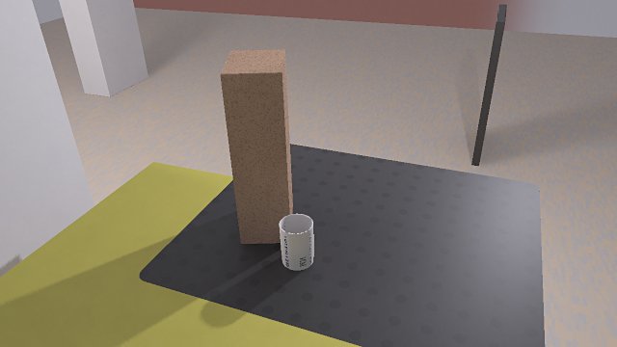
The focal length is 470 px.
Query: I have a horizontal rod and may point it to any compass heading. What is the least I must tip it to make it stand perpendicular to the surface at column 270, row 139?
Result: 0°
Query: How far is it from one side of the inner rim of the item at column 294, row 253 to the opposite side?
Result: 0.038 meters
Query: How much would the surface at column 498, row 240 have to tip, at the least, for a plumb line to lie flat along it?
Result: 90°
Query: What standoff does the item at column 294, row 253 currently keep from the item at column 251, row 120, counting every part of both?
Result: 0.013 meters
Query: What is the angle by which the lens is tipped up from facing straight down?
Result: 59°
